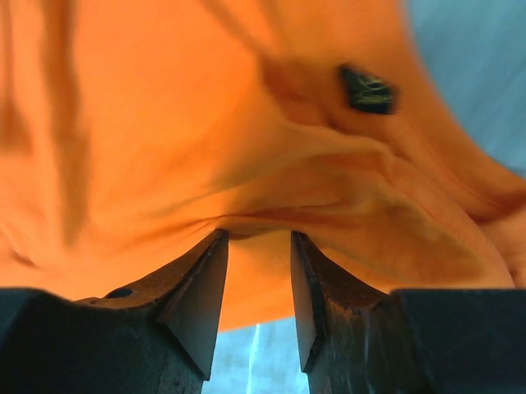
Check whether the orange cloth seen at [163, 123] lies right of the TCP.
no
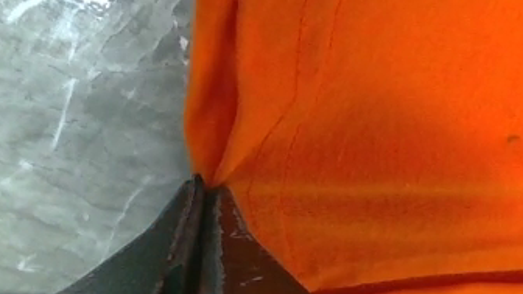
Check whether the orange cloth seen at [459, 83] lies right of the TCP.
yes
